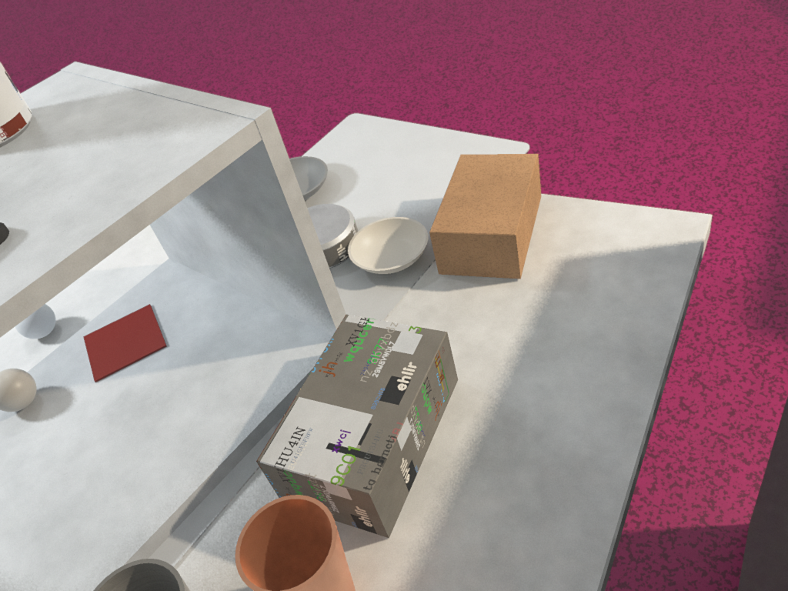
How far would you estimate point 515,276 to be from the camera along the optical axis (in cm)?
69.7

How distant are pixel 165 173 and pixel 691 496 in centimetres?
100.6

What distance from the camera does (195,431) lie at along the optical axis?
24.49 inches

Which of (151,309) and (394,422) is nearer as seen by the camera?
(394,422)

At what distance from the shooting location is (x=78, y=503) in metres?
0.591

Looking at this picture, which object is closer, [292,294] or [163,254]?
[292,294]

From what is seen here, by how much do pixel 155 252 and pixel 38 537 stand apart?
0.393 meters

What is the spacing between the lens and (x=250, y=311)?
28.51 inches

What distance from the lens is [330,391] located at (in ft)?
1.836

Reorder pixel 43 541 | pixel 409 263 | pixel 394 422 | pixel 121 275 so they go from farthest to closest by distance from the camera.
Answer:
pixel 121 275, pixel 409 263, pixel 43 541, pixel 394 422

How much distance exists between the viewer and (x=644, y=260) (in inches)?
26.94

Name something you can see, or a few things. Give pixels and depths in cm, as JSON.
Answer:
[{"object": "ball", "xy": [16, 389], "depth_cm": 66.4}]

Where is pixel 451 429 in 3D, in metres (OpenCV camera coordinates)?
(0.049, 0.115, 0.589)

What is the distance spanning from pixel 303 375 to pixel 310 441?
0.122 meters

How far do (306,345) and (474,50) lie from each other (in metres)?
2.026

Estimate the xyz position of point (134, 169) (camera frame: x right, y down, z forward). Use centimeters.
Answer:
(-18.3, -8.9, 48.6)

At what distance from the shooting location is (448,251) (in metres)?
0.700

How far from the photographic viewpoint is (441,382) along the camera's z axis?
0.585m
